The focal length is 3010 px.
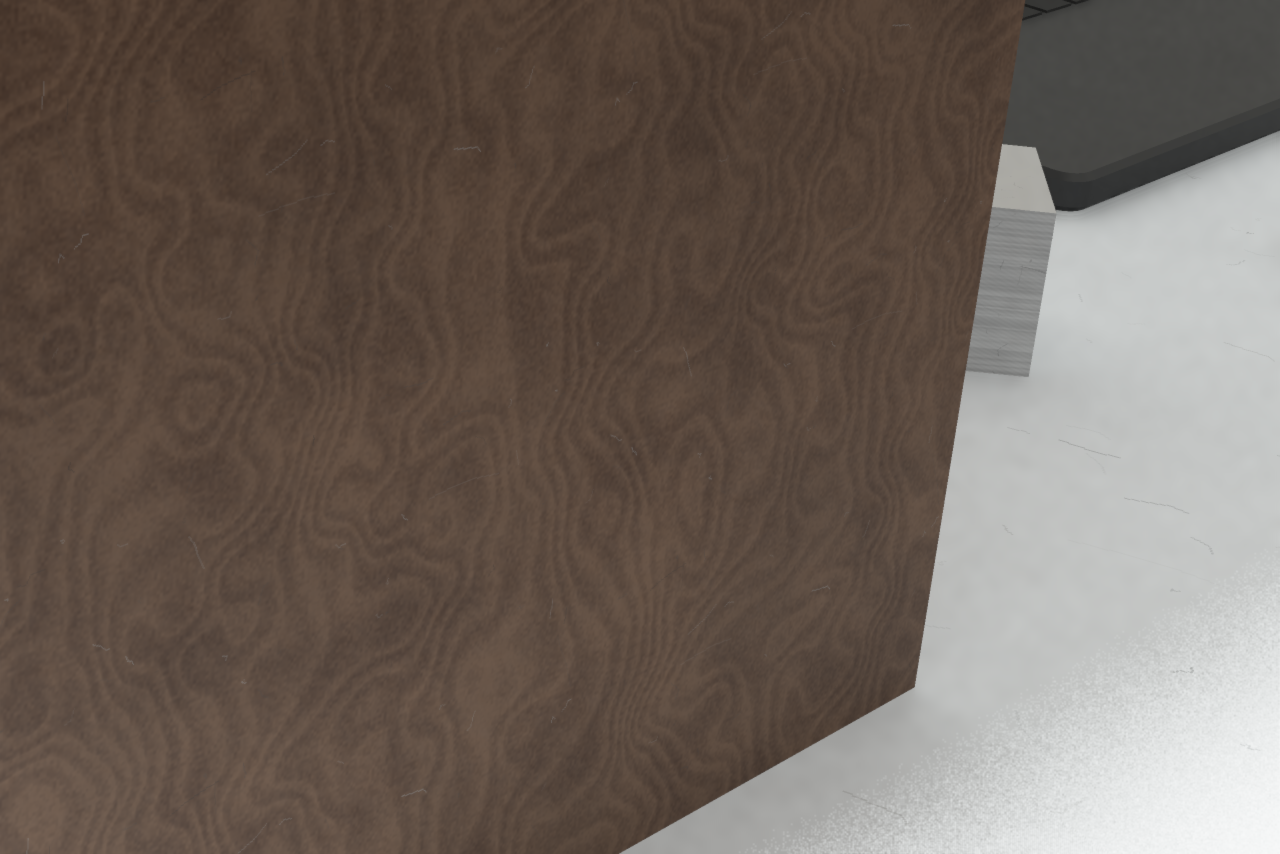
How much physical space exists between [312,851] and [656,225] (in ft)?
0.38

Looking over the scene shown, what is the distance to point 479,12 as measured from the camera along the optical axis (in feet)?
1.43

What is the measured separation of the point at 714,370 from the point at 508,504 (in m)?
0.05

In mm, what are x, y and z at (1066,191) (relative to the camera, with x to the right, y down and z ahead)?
(126, -69, 885)

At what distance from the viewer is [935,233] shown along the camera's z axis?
560 millimetres

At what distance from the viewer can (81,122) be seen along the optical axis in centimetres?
38.4

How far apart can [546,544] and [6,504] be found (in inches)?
4.78

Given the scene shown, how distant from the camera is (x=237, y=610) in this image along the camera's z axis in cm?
44.1

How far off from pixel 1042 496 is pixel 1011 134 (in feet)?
0.76

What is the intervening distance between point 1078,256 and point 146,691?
0.48 meters

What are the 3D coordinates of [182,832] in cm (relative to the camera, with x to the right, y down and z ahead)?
(-6.8, 6.1, 44.9)

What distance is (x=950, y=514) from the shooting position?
69.3cm

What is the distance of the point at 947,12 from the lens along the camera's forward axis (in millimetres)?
537

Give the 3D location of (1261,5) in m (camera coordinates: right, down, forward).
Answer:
(0.222, -0.150, 1.074)

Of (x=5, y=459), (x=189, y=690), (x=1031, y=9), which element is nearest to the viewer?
(x=5, y=459)

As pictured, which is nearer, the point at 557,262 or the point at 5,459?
the point at 5,459

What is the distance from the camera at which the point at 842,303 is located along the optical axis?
543 millimetres

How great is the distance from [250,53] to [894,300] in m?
0.18

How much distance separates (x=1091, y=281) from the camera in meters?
0.84

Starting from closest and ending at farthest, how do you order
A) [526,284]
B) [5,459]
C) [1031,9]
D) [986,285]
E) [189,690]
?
[5,459] → [189,690] → [526,284] → [986,285] → [1031,9]

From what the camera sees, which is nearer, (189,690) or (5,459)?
(5,459)

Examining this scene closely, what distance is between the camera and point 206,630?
437 mm
